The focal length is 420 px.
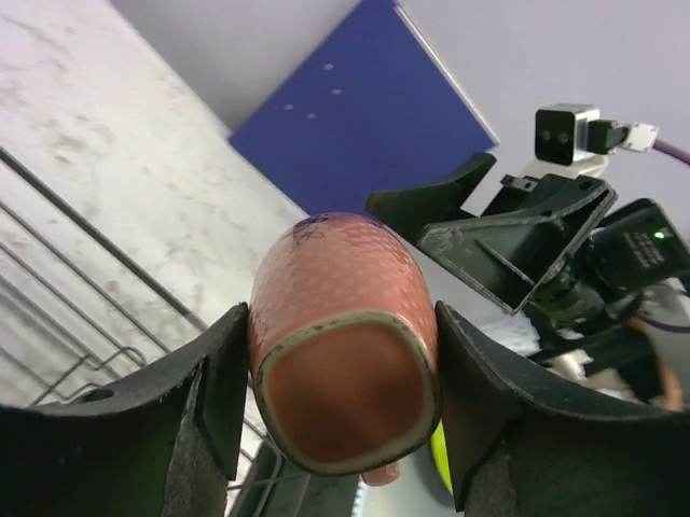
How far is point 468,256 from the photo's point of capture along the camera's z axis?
0.257 m

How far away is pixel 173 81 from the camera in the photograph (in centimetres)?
65.4

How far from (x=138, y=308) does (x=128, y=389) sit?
40.2 centimetres

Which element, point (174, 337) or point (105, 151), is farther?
point (105, 151)

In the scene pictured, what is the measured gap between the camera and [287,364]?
9.5 centimetres

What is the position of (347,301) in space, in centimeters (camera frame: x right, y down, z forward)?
(-0.1, 1.0, 9.9)

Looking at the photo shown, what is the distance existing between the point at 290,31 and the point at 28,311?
0.524 metres

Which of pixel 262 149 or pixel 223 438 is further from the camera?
pixel 262 149

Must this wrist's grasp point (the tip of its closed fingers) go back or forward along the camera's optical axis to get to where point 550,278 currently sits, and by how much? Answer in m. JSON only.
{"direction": "forward", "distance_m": 0.169}

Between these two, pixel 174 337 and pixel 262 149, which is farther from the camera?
pixel 262 149

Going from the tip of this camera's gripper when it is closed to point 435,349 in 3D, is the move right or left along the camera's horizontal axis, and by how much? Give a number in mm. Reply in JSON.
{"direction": "right", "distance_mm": 23}

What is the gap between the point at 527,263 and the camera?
0.885 feet

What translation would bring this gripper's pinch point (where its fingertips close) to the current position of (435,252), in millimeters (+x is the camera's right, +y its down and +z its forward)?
(51, -23, 101)

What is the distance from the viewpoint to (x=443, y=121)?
62.3 centimetres

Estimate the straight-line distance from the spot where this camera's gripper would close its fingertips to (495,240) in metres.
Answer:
0.145

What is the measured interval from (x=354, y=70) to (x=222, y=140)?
0.780 feet

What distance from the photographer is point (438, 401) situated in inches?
4.02

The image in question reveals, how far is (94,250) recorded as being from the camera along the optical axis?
430 mm

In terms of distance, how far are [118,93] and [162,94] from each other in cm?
7.5

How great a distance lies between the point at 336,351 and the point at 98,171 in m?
0.492

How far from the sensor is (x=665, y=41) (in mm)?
546

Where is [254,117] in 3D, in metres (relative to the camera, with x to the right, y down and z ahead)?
(-0.146, -0.216, 0.640)

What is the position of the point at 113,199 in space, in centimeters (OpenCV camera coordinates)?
(-26.9, -6.8, 47.4)

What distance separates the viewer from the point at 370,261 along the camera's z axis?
0.391ft

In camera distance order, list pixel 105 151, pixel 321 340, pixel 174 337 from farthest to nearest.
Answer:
pixel 105 151 > pixel 174 337 > pixel 321 340

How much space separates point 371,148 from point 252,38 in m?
0.258

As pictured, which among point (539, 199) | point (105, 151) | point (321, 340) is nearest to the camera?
point (321, 340)
